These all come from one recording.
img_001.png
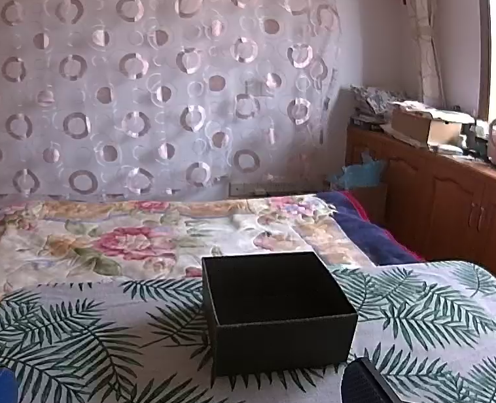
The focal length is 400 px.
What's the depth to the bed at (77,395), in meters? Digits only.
0.29
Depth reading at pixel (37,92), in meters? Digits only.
1.89
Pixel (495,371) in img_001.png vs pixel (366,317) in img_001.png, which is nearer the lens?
pixel (495,371) in img_001.png
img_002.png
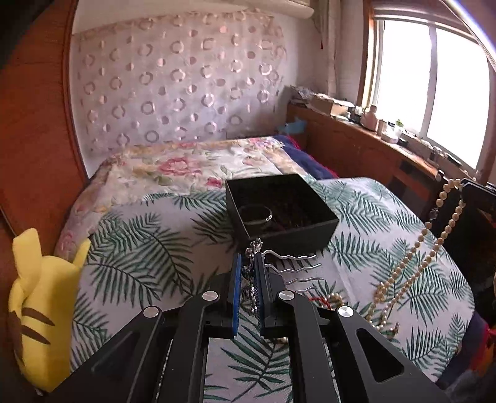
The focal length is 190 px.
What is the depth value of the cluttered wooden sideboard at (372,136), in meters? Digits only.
1.16
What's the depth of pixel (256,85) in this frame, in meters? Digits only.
1.75
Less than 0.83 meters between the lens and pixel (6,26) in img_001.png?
no
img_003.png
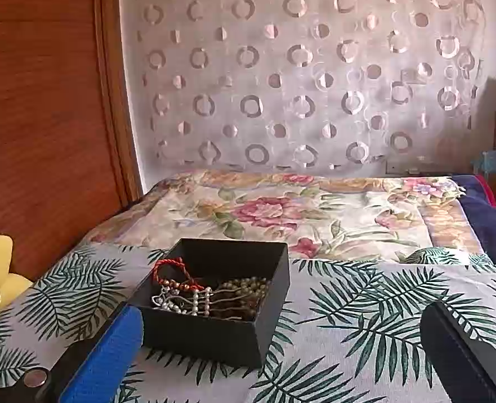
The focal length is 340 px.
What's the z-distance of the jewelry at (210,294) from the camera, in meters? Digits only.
0.34
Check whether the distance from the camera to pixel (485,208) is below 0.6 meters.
no
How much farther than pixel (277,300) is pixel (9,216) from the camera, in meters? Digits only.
0.54
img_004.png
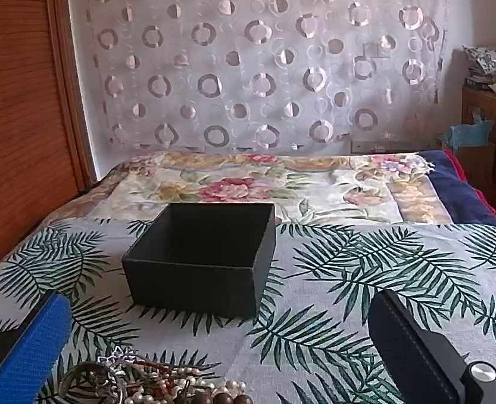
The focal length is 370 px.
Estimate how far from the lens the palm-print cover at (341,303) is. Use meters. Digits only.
0.33
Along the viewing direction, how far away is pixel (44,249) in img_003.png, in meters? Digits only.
1.01
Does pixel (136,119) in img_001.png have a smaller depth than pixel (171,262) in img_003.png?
no
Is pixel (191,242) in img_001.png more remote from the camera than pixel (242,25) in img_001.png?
no
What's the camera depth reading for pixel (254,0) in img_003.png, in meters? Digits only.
1.87
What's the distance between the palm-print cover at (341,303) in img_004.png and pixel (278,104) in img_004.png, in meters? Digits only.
1.95
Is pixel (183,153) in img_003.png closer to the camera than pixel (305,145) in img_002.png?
no
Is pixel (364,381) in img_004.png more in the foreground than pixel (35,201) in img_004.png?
yes
